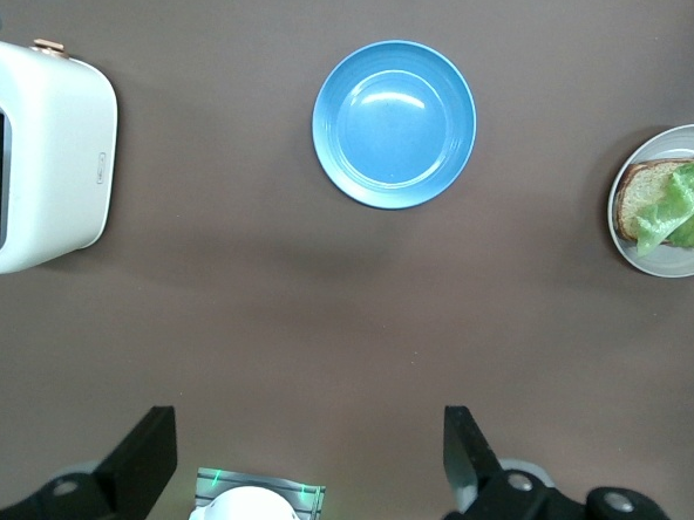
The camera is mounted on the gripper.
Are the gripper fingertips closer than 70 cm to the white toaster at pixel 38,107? yep
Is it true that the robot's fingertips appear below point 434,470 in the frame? nope
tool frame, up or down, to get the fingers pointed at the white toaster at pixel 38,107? up
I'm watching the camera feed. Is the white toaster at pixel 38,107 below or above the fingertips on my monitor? above
